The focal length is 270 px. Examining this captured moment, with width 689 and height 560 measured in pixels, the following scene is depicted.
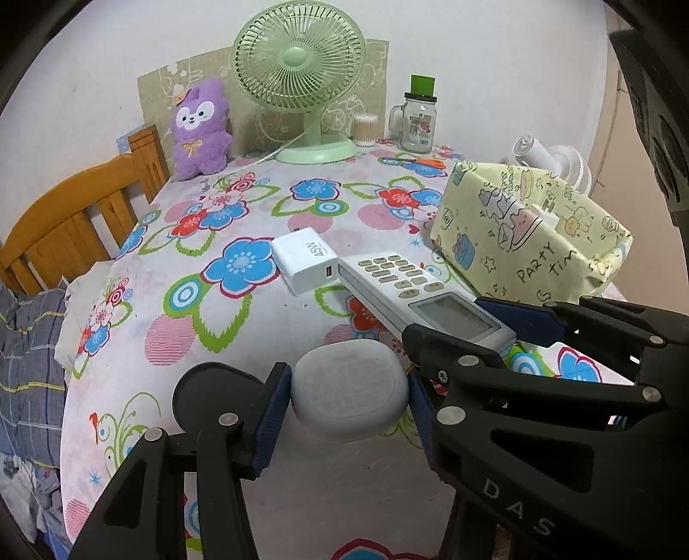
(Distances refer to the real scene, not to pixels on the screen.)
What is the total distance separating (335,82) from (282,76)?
8.5 centimetres

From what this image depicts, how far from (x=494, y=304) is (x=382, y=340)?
91 millimetres

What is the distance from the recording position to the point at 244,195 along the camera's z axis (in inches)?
14.26

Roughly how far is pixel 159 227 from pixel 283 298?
274 mm

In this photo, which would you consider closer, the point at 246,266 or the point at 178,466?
the point at 178,466

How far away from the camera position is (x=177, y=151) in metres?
0.397

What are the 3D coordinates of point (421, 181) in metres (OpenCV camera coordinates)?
(0.123, -0.198, 0.396)

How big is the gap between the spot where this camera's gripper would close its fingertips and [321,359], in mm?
22

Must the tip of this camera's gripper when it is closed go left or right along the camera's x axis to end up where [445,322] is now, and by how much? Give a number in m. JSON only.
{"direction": "right", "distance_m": 0.049}

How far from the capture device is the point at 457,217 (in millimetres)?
217

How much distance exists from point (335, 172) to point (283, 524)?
46.3 cm

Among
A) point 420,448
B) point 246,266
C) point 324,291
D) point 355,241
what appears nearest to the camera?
point 420,448

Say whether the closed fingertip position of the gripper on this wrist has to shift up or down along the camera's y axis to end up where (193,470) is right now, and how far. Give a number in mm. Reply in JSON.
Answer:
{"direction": "down", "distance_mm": 21}

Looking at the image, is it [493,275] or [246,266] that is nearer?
[493,275]

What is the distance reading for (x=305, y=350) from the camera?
189mm

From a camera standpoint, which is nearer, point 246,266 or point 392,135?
point 246,266

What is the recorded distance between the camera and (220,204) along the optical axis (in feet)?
1.137

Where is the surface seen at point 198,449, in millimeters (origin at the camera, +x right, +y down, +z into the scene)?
(-44, 44, 60)

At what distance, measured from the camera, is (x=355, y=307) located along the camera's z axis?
0.216 meters

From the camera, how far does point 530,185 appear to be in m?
0.249

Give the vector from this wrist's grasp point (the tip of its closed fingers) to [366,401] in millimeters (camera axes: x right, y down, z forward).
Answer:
(8, 6, -28)

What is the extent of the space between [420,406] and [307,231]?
19.6 centimetres

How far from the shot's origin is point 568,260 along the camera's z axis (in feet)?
0.403

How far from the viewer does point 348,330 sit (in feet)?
0.660

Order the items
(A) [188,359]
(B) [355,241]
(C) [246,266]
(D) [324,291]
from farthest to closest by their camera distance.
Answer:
(B) [355,241], (C) [246,266], (D) [324,291], (A) [188,359]

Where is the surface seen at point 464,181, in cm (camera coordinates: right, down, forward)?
(9.9, -10.1, 19.3)

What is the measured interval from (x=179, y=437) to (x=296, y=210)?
0.989 ft
